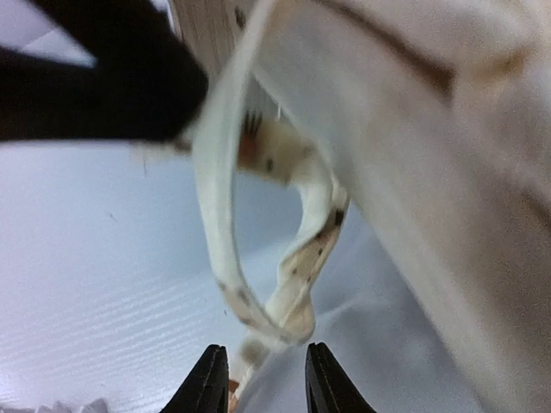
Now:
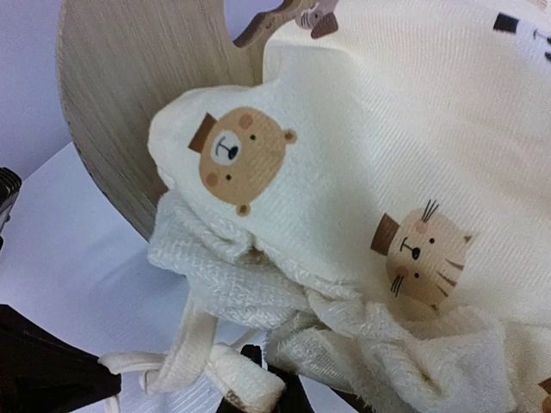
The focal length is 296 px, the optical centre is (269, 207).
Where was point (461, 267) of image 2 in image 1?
moved
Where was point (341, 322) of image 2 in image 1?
moved
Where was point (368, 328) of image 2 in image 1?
moved
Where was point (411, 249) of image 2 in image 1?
moved
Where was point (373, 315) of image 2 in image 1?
moved
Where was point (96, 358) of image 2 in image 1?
moved
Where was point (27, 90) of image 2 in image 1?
out of view
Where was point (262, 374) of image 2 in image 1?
moved
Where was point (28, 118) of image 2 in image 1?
out of view
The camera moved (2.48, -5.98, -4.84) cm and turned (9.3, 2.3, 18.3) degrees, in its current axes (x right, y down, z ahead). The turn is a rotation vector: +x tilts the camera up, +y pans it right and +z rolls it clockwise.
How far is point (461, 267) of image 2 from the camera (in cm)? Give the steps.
Same point in image 1: it moved, so can't triangulate
Estimated depth: about 6.8 cm
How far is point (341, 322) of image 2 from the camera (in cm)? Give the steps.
Same point in image 1: it moved, so can't triangulate
Estimated depth: about 7.7 cm
